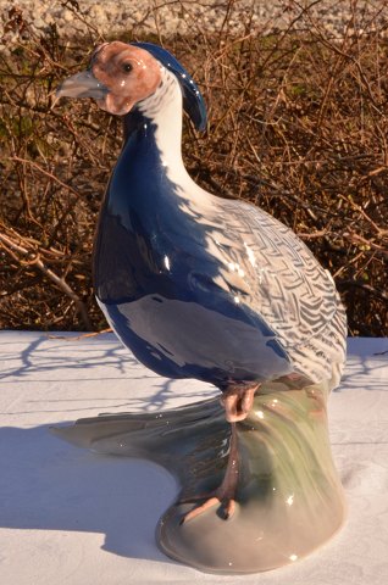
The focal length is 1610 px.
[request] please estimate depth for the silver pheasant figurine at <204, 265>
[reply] Maybe 95.0cm.
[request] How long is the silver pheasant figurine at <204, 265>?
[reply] It measures roughly 30.0cm.
